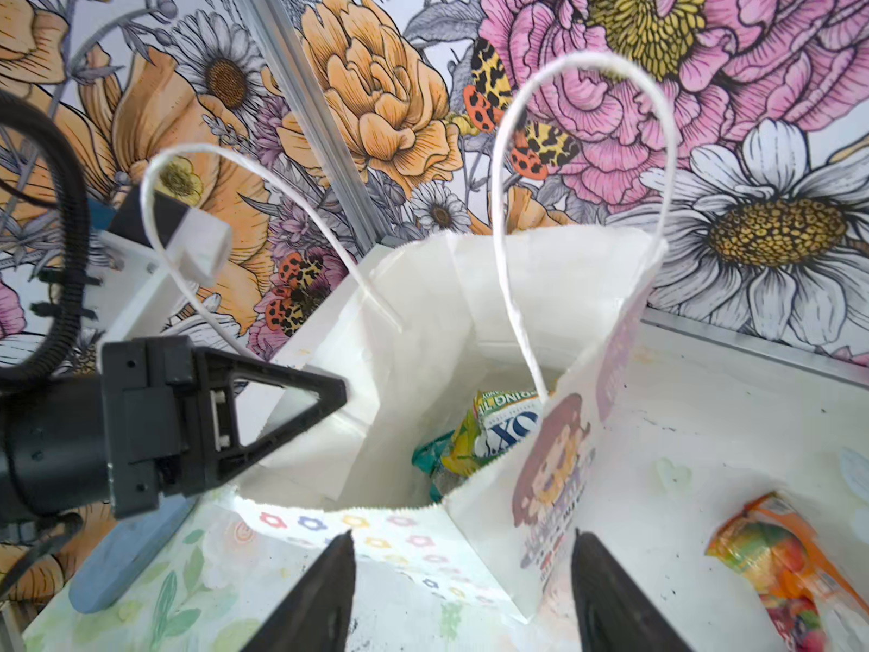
- If the photo were cut along a vertical line running between the orange packet seen at column 769, row 551 and the yellow-green packet seen at column 496, row 432, which piece would hold the orange packet seen at column 769, row 551, the left or right one?
Options: left | right
- right
- If columns are counted from the image's left edge, is the orange packet seen at column 769, row 551's column number minus the teal packet seen at column 431, row 452's positive or negative?
Options: positive | negative
- positive
- If you crop this photo from the bottom edge upward, is the teal packet seen at column 431, row 452 the last of the two to be cut away, compared with the orange packet seen at column 769, row 551?
Options: yes | no
- yes
